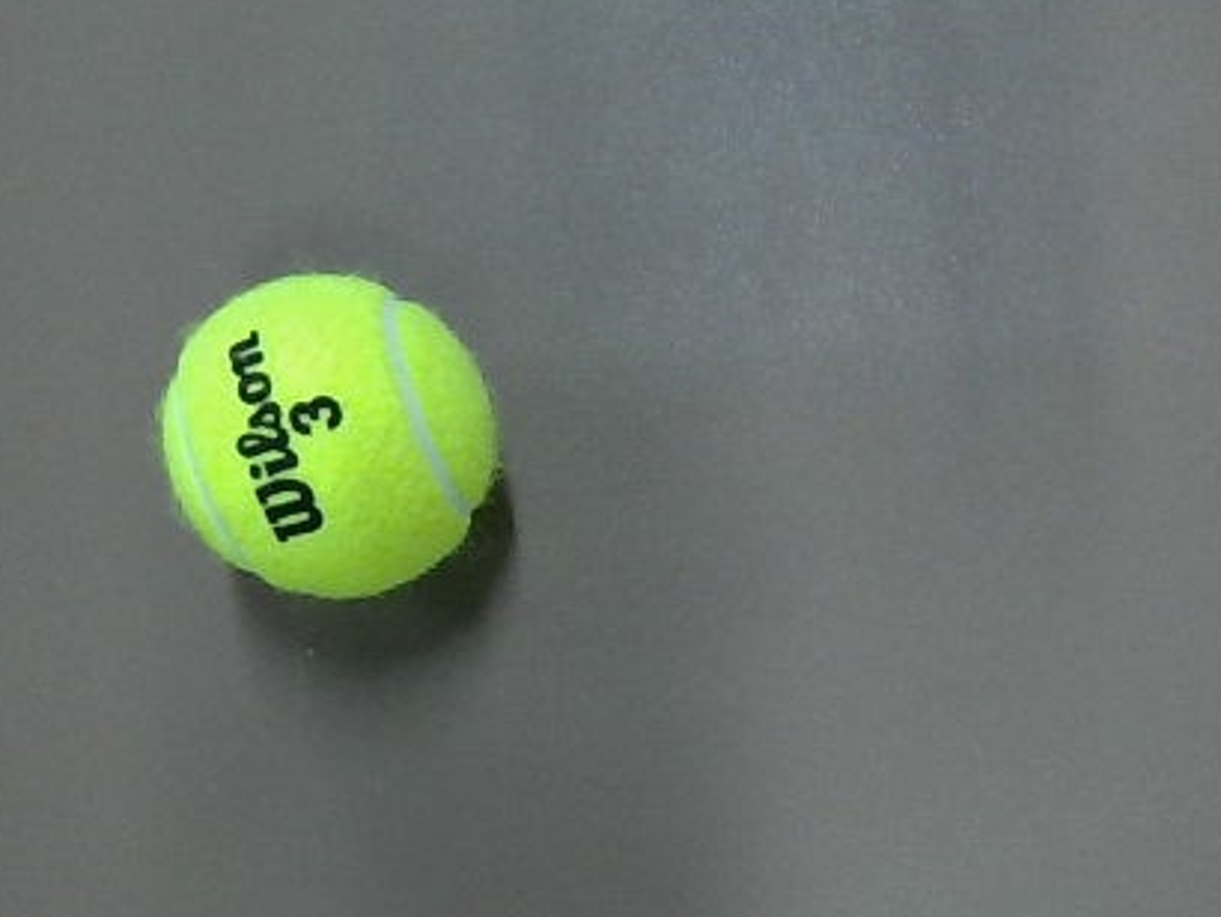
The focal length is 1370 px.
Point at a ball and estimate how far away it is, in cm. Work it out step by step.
Location: (326, 415)
Edge pixels: (178, 361), (474, 509)
Apparent size = √((474 − 178)² + (509 − 361)²) = 331 px
Physical size ≈ 6.5 cm
Distance = focal length × physical size / apparent size = 1370 × 6.5 / 331 = 26.9 cm
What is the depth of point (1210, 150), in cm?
32.7
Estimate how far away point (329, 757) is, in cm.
33.5
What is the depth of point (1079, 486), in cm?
32.8
